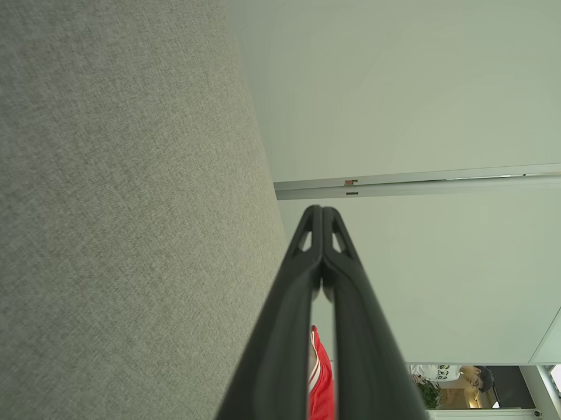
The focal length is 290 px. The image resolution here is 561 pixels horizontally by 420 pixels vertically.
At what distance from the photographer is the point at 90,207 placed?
0.490 ft

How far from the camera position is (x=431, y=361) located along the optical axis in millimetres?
1184

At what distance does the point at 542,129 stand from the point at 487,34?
272 mm

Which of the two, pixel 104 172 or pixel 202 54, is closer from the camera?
pixel 104 172

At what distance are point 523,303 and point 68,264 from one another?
4.091ft

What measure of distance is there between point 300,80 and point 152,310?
589 millimetres

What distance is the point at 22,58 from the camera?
0.393ft

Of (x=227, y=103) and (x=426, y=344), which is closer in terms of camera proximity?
(x=227, y=103)

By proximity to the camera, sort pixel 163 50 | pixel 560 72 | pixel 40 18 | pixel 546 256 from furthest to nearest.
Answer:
pixel 546 256, pixel 560 72, pixel 163 50, pixel 40 18

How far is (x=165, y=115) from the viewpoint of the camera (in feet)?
0.665

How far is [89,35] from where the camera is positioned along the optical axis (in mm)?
148

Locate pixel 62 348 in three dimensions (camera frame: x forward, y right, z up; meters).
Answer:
(0.136, -0.098, -0.062)

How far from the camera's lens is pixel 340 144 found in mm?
719

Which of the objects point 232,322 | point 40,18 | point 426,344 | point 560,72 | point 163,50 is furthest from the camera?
point 426,344

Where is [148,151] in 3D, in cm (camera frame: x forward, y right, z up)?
(18.6, -8.1, 3.7)

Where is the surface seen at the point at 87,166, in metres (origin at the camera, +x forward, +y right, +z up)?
(0.148, -0.094, 0.021)

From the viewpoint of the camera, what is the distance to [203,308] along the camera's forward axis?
239 millimetres

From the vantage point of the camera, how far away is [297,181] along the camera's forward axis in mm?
819

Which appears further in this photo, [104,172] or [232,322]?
[232,322]

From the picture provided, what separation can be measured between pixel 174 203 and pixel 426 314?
1123 millimetres

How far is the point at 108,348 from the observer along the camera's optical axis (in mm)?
158

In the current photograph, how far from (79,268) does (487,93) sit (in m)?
0.761

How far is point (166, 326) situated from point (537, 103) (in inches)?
32.16
